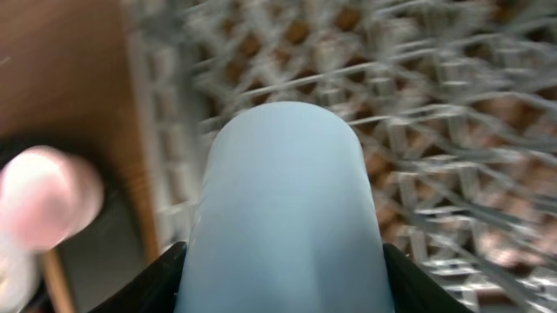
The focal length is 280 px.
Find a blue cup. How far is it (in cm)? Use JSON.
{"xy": [287, 209], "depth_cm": 7.6}
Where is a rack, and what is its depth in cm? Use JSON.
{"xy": [435, 130], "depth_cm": 26.9}
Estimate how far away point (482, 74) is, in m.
0.26
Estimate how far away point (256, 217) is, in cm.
7.5
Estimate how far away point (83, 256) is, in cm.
37.9
